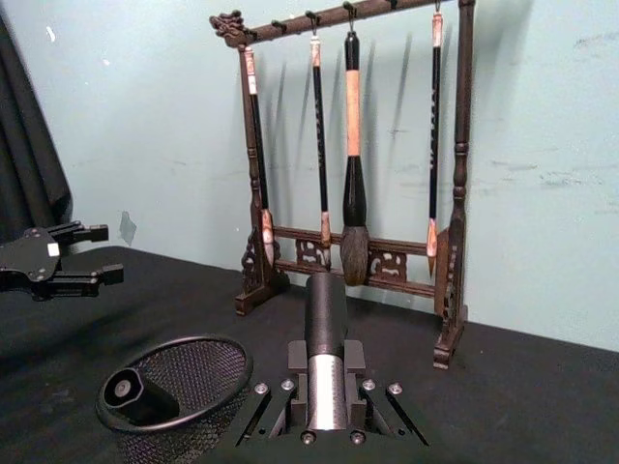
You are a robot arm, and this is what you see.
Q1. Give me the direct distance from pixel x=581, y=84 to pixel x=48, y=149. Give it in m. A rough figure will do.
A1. around 1.01 meters

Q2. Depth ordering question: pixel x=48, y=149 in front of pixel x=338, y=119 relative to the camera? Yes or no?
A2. no

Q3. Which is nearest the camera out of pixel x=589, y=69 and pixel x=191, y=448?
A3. pixel x=191, y=448

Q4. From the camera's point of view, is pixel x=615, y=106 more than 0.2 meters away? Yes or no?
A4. yes

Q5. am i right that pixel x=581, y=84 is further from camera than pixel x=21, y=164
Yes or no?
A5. no

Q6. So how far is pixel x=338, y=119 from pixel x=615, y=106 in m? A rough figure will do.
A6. around 0.27 meters

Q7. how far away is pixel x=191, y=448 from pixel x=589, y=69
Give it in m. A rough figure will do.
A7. around 0.41 meters

